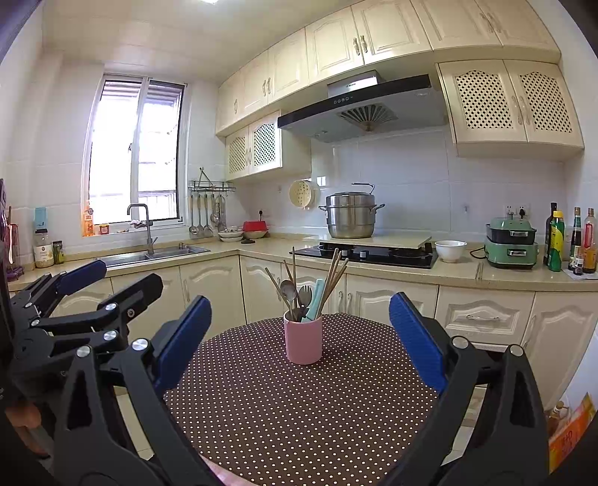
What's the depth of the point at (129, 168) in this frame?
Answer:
The distance from the camera to the point at (129, 168) is 56.0 in.
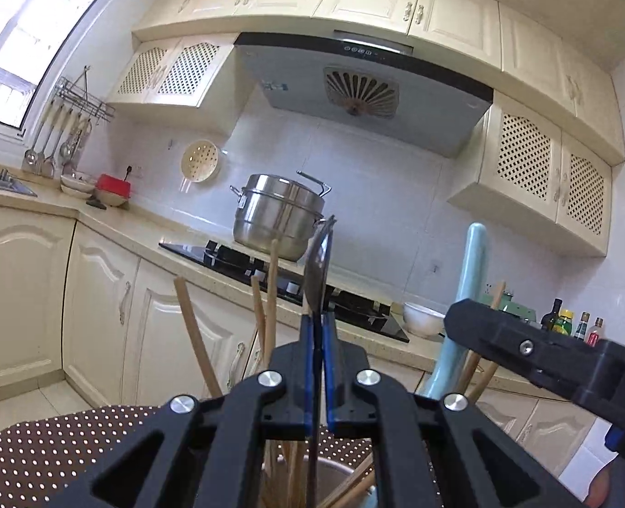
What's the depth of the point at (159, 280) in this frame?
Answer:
The distance from the camera to the point at (159, 280) is 28.4 in.
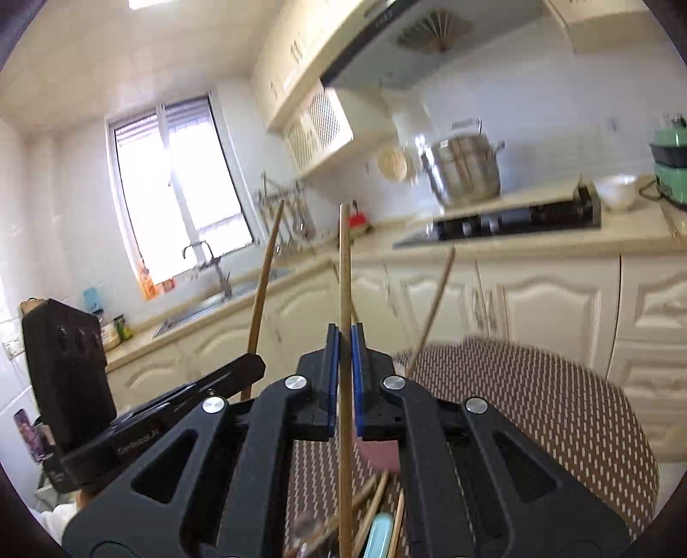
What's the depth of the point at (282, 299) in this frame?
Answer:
The distance from the camera to the point at (282, 299) is 48.6 in.
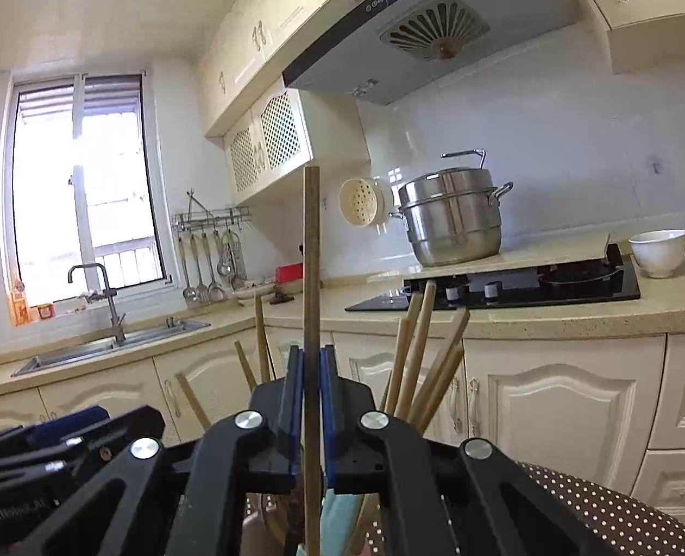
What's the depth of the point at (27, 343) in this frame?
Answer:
The distance from the camera to the point at (27, 343) is 39.9 in.
